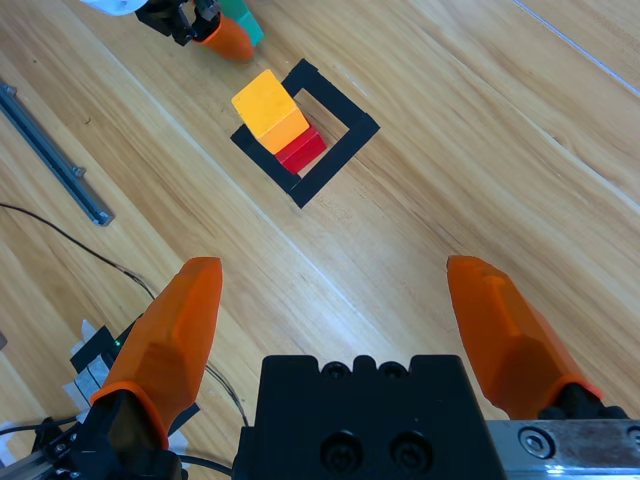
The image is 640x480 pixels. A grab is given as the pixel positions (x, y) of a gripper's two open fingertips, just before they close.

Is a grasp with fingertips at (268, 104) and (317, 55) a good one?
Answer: No

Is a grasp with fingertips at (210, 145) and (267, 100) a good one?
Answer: No

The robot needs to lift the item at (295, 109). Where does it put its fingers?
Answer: [[250, 147], [308, 99]]

